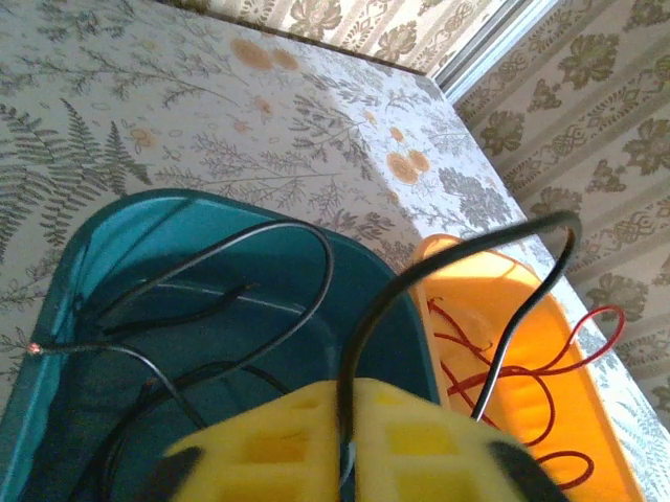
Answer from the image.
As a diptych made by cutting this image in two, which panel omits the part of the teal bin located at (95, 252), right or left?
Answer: Right
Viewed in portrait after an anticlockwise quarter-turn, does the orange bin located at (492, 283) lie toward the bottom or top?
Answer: Top
